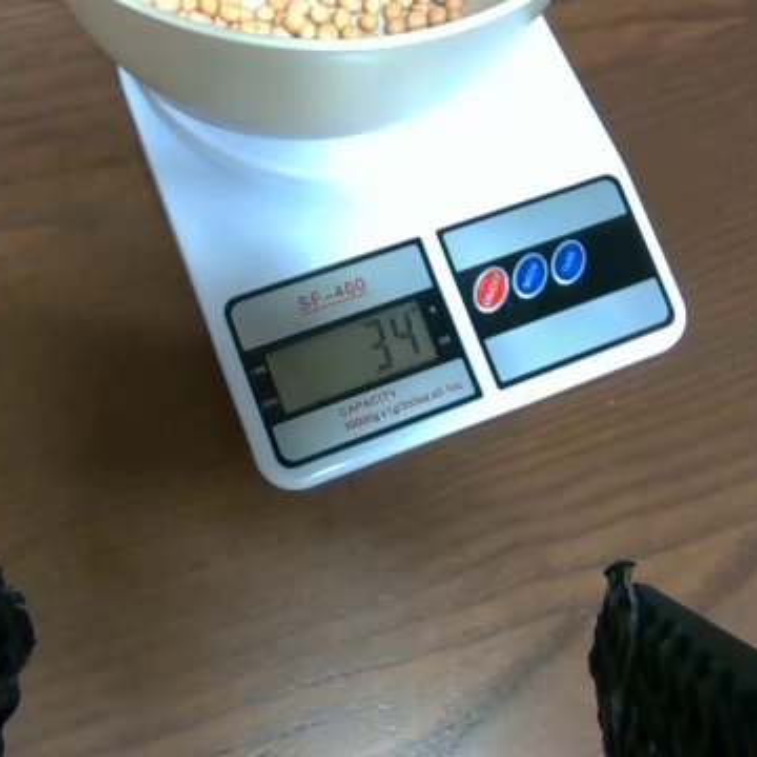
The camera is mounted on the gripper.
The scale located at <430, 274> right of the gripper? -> Yep.
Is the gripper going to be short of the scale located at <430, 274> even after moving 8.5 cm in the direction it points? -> Yep.
